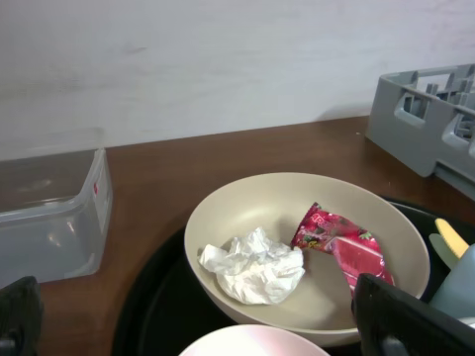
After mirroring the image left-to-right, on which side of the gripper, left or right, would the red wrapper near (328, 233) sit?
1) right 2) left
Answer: 2) left
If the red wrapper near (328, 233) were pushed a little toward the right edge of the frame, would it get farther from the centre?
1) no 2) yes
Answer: 2) yes
